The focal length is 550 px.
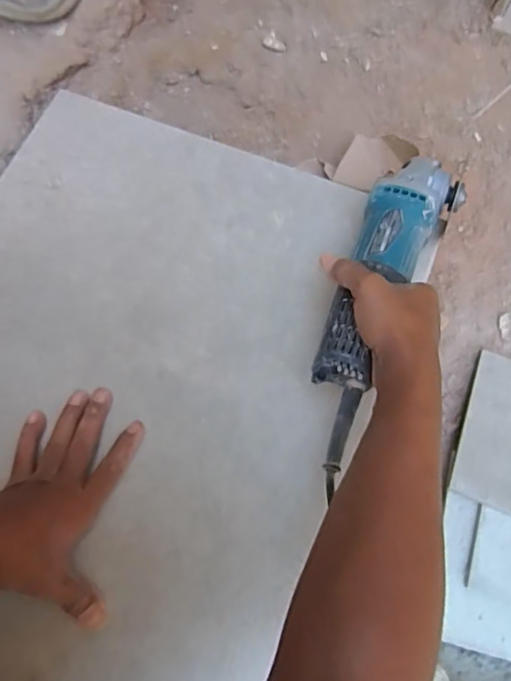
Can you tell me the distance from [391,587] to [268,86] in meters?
0.578

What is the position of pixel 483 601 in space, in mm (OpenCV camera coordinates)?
(196, 223, 465)

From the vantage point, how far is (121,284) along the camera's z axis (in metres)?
0.551

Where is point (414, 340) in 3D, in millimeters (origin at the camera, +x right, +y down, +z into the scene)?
(112, 0, 373)

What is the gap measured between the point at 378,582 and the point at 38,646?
1.049 feet

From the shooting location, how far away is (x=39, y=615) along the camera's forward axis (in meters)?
0.471

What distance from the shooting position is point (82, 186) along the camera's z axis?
0.583m

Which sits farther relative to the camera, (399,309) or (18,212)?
(18,212)

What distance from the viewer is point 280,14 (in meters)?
0.661

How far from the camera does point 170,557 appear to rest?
0.478m

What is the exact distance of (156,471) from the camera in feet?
1.626

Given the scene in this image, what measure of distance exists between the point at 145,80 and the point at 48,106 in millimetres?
114

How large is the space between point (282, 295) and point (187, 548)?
0.237 meters

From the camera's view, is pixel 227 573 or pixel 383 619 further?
pixel 227 573

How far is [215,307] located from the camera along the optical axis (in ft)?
1.745

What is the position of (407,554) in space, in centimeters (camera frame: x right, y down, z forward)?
(7.8, 10.8, 27.8)

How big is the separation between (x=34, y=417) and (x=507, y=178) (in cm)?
55.5

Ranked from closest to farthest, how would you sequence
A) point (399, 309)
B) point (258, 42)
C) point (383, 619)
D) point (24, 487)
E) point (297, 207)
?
point (383, 619), point (399, 309), point (24, 487), point (297, 207), point (258, 42)

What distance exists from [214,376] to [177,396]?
3.7 centimetres

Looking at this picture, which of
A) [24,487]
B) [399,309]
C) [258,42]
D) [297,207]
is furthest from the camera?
[258,42]

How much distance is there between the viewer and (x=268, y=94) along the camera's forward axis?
65.0 cm

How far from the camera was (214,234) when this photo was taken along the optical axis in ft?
1.819

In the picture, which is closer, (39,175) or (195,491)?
(195,491)
